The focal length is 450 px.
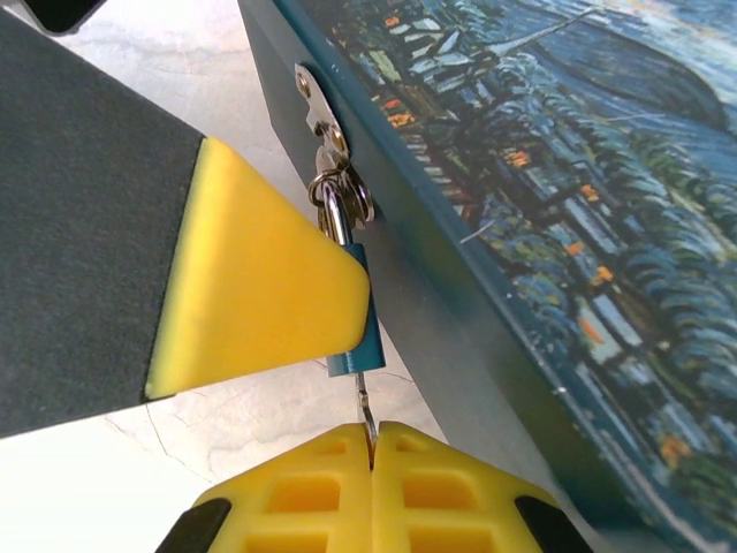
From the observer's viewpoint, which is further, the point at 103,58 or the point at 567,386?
the point at 103,58

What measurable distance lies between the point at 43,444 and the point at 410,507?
0.175m

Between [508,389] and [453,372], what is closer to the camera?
[508,389]

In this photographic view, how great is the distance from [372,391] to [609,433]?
0.103 m

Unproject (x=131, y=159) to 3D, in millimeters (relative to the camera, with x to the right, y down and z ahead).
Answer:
(-29, -15, 56)

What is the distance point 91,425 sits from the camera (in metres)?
0.175

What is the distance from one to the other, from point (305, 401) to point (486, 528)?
107 mm

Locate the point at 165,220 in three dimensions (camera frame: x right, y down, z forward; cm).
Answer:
(-2.5, -0.7, 5.7)

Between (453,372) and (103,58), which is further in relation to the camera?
(103,58)

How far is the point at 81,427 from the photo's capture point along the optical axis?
17.6 centimetres

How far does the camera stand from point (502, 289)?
0.062 meters

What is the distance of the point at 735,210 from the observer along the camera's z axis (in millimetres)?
70

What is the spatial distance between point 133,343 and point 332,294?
32 mm

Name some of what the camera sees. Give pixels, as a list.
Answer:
- dark-blue tin (553,174)
- key (365,406)

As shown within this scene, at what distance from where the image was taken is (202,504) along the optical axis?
6.3cm

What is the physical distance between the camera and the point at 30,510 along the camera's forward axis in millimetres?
168

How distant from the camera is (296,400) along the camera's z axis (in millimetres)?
158

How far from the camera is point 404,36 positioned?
0.091m
